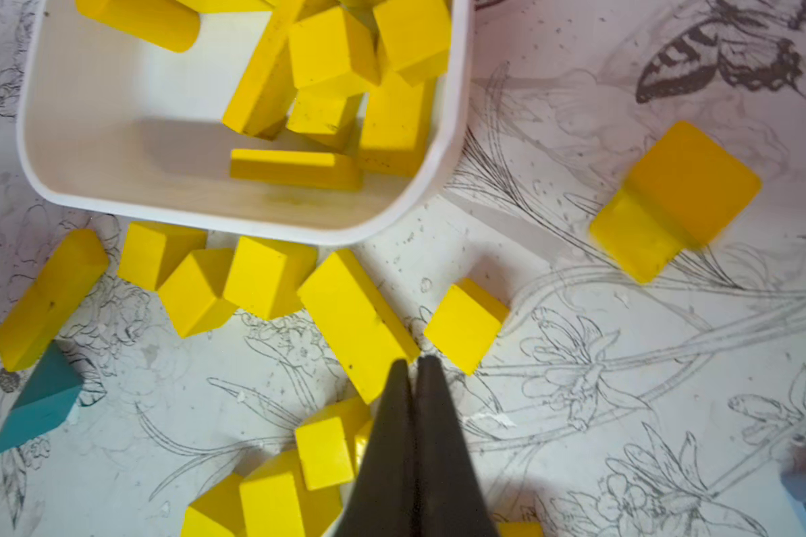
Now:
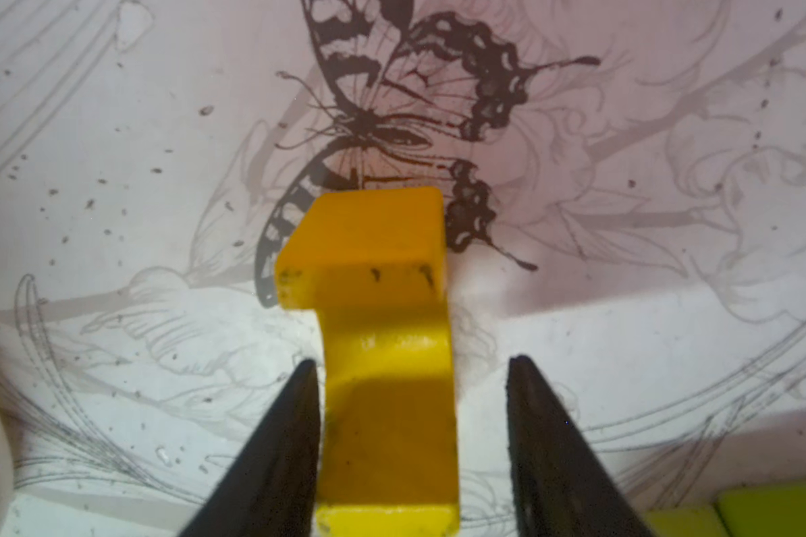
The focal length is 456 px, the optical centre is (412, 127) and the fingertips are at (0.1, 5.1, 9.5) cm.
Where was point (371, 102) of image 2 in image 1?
[736, 2]
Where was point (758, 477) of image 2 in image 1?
out of view
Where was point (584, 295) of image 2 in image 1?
out of view
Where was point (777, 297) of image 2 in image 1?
out of view
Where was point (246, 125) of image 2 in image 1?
[660, 4]
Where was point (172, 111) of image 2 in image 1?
out of view
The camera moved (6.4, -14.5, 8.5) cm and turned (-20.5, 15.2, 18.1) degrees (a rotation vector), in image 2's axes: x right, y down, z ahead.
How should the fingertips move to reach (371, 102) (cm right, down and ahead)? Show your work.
Same point in image 1: (736, 2)
Lens distortion: small
Without the rotation = (736, 2) rotated by (20.5, -15.2, -18.1) degrees = (545, -256)
Disparity in y = -256 − 102 = -358 px
Pixels from centre = -256 − 127 = -383 px
Depth = (focal length × move down − pixels from centre × move ahead) ÷ disparity = (456 × (-14.5) − (-383) × 8.5) ÷ (-358) = (-6612 − (-3255.5)) ÷ (-358) = -3356.5 ÷ (-358) = 9.4 cm
Right of the camera = (x − centre x) × depth ÷ focal length = (371 − 412) × 9.4 ÷ 456 = -0.8 cm
Down from the camera = (y − centre y) × depth ÷ focal length = (102 − 127) × 9.4 ÷ 456 = -0.5 cm
Offset = (right, down, depth) − fingertips = (-0.8, -0.5, 9.4) − (0.1, 5.1, 9.5) = (-0.9, -5.6, -0.1) cm
Between the fingers? no
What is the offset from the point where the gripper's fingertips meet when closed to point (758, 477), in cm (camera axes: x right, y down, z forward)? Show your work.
Same point in image 1: out of view, so can't triangulate
Estimated depth ≈ 11.4 cm
Right of the camera ≈ 8.7 cm
Down from the camera ≈ 8.2 cm
Offset = (right, down, depth) − fingertips = (8.7, 8.2, 11.4) − (0.1, 5.1, 9.5) = (8.6, 3.1, 1.9) cm
Between the fingers? no
